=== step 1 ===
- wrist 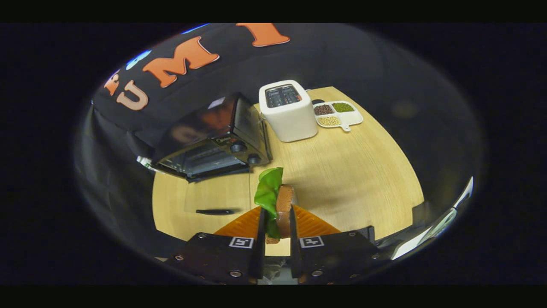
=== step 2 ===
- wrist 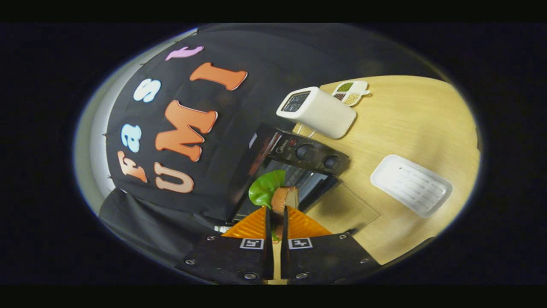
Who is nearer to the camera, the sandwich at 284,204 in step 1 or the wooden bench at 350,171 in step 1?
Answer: The sandwich
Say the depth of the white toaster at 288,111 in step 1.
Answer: 12.2 inches
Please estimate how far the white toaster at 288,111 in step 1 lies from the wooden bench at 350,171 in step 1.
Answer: 9.0 inches
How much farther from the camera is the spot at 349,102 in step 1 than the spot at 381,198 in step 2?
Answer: 9.9 inches
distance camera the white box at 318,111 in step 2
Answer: 12.1 inches
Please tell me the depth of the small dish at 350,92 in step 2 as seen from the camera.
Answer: 14.1 inches
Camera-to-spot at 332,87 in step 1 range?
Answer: 21.0 inches
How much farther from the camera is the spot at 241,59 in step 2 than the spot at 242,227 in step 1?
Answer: 14.1 inches
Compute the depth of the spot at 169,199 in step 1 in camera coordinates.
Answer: 19.8 inches
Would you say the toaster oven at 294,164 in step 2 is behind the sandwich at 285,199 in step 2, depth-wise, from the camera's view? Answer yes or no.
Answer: Yes
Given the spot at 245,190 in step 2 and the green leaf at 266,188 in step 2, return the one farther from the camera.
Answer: The spot at 245,190 in step 2
